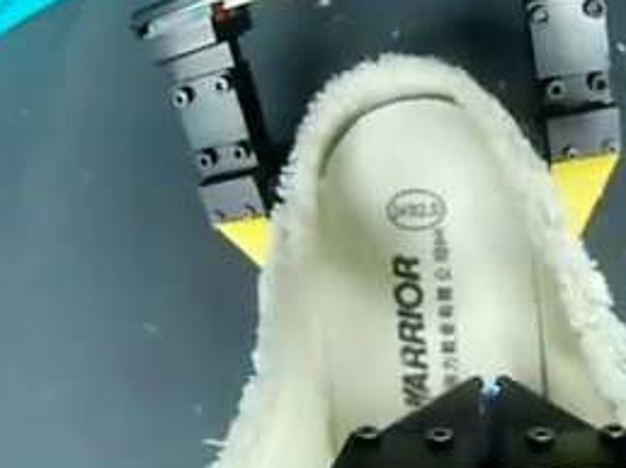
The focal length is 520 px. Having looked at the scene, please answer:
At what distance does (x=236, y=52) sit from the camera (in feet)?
0.433

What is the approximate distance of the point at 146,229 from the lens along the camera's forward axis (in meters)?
0.207

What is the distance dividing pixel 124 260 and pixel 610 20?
21.4 centimetres

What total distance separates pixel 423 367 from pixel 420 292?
0.022 m

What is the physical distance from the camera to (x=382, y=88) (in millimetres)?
142

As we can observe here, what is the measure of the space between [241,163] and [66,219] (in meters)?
0.129

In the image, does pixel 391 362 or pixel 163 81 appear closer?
pixel 391 362

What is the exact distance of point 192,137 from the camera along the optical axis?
0.142m

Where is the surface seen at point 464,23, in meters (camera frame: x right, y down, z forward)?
(0.051, -0.076, 0.166)

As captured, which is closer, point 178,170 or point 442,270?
point 442,270

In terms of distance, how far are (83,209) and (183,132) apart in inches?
2.51

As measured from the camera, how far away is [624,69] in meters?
0.147

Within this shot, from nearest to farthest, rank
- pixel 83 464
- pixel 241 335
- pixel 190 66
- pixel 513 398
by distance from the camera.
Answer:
pixel 513 398
pixel 190 66
pixel 241 335
pixel 83 464

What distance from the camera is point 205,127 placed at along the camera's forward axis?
14.0 centimetres

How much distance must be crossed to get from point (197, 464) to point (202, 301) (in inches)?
2.76

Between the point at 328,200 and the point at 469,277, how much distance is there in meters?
0.047

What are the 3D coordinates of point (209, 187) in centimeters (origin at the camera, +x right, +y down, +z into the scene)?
(-3.0, -1.3, 14.6)

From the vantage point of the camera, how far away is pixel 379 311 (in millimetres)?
151

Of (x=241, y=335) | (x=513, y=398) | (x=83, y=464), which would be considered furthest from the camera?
(x=83, y=464)

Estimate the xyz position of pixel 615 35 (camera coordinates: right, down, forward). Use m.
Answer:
(0.103, -0.072, 0.148)

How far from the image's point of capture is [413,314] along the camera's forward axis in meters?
0.147

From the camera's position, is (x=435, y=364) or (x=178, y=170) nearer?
(x=435, y=364)

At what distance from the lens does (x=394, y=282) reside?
149 mm
